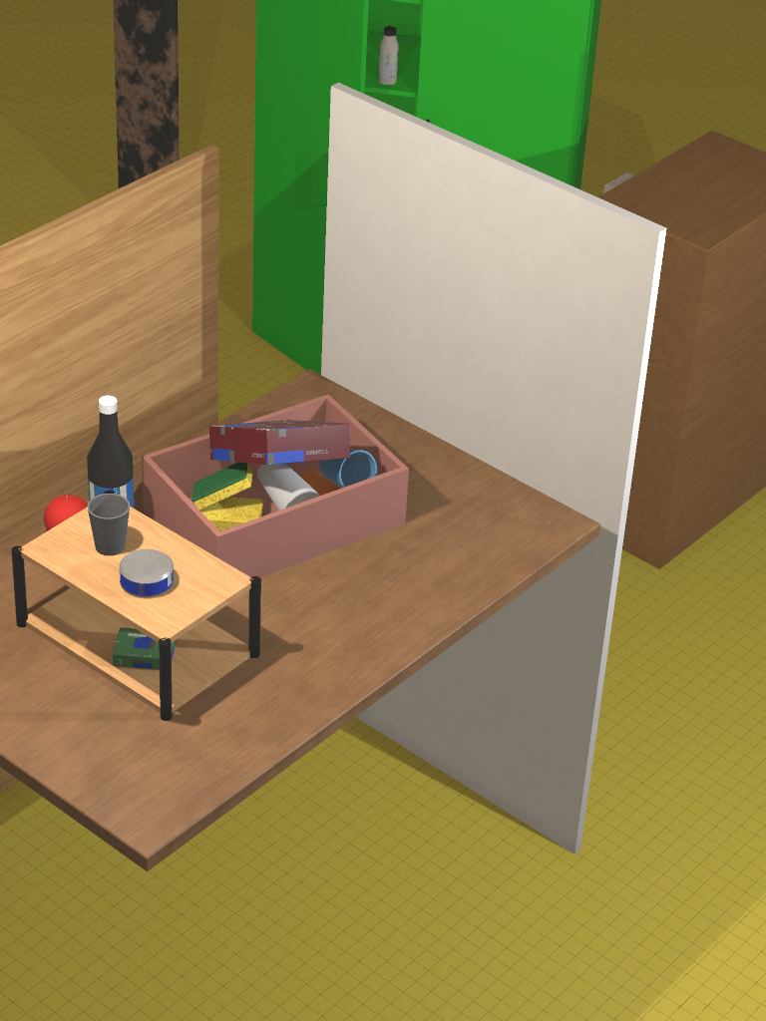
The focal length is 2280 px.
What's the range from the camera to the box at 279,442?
3.8 m.
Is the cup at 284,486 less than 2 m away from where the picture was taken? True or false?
False.
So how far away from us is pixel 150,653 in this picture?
3.6 m.
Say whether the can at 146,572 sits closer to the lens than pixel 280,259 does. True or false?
True.
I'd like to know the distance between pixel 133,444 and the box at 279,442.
0.7 m.
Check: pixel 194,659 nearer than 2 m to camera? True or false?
False.
